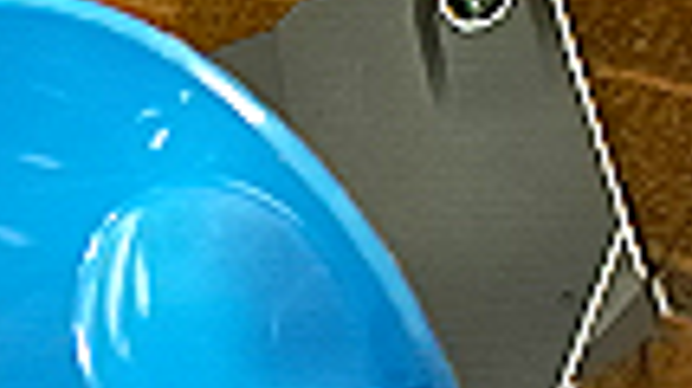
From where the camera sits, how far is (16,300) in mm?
168

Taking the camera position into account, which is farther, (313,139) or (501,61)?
(313,139)

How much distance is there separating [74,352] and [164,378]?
0.03m

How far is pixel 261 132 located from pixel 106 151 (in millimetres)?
68

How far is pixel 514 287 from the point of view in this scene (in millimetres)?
435

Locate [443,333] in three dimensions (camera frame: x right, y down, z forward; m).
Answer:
(0.072, 0.104, 0.449)

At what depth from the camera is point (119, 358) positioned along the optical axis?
0.584 ft

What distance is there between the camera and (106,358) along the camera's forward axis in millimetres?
179

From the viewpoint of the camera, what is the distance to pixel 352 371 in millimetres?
149

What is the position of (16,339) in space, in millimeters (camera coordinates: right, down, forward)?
(-97, 43, 169)

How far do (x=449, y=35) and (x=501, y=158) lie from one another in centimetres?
10.5

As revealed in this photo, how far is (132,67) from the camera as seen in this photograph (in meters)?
0.13

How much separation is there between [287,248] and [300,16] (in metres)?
0.41

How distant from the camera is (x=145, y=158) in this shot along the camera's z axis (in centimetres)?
15.9

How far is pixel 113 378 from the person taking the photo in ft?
0.58

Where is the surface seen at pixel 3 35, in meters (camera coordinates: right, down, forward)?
(-0.076, -0.035, 0.124)

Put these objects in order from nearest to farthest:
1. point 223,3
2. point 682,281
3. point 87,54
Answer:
point 87,54, point 682,281, point 223,3

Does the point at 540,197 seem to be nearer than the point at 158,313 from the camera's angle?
No

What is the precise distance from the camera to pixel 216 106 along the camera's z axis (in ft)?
0.44

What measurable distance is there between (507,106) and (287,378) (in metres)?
0.35

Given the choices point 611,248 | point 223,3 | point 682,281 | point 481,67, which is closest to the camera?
point 611,248

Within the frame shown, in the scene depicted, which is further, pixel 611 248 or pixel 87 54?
pixel 611 248

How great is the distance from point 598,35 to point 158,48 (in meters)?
0.65
